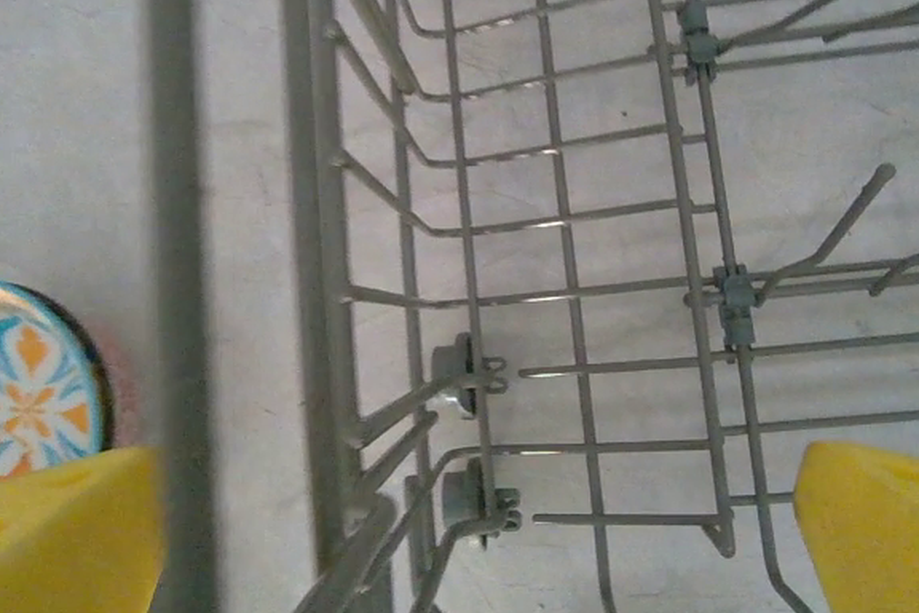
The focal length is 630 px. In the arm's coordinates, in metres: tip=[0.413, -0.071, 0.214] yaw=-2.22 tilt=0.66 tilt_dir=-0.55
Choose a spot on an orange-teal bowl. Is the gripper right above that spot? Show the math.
Orange-teal bowl: at (34, 383)
Going straight down, the gripper lands at: (514, 405)
Error right in the image ≈ -0.210 m
Error up in the image ≈ 0.010 m
Image right, in the arm's axes = (cos(yaw), sin(yaw)) = (cos(-2.22), sin(-2.22)) = (-0.605, -0.797)
Image up, in the arm's axes = (-sin(yaw), cos(yaw)) = (0.797, -0.605)
Move = error right · image right + error up · image up = -0.210 · (-0.605, -0.797) + 0.010 · (0.797, -0.605) = (0.135, 0.161) m
Goal = tip + move = (0.413, -0.071) + (0.135, 0.161) = (0.548, 0.090) m
Length of the move = √(0.135² + 0.161²) = 0.210 m
Lined up (within 0.02 m)? 0.210 ≥ 0.02, so no
